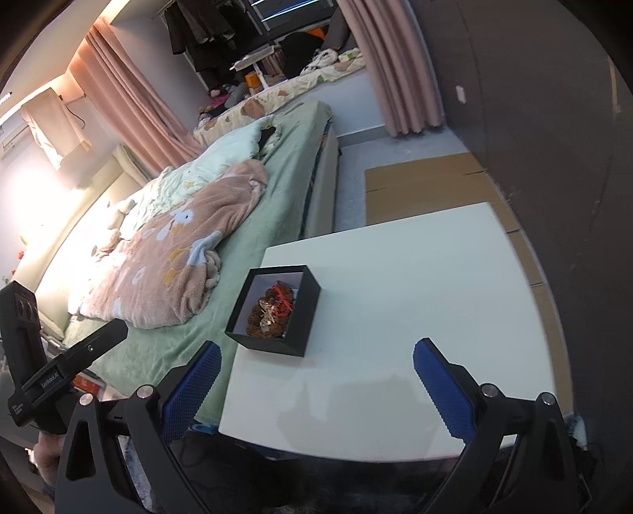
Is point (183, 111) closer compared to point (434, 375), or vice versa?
point (434, 375)

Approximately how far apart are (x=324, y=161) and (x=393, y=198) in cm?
38.2

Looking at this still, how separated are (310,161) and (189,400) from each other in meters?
0.961

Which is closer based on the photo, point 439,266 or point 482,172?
point 439,266

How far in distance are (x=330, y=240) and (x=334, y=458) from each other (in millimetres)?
351

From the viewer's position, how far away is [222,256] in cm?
56.3

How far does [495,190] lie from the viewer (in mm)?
870

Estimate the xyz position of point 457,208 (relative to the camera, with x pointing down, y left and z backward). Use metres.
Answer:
(-0.106, -0.241, -0.358)

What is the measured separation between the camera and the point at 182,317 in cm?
46.1

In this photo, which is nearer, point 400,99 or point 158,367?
point 158,367

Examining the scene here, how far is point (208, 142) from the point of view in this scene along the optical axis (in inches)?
68.85

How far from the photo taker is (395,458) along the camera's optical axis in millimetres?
191

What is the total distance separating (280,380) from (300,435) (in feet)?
0.277

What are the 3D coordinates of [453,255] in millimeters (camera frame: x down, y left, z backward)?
(-22, -200, -313)

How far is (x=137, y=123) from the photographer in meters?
1.442

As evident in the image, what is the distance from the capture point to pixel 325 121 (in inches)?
51.16

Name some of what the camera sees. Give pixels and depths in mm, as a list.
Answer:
- box (303, 316): 327 mm

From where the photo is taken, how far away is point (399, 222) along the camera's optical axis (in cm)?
39.6
